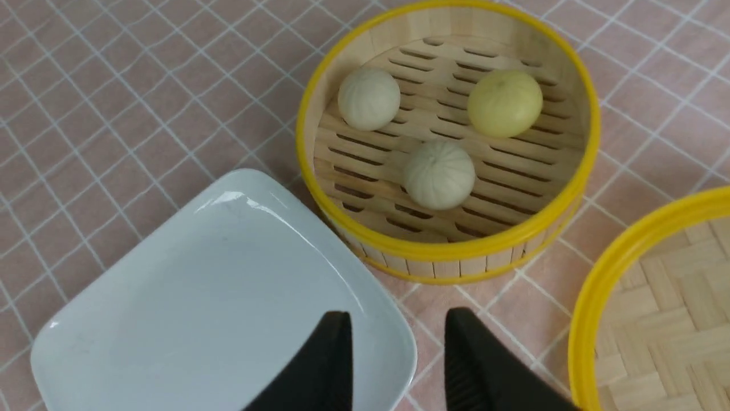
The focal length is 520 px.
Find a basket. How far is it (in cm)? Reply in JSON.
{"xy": [439, 41], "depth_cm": 45.8}
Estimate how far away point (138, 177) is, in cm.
48.9
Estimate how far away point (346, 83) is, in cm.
41.9
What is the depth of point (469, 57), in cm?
44.7
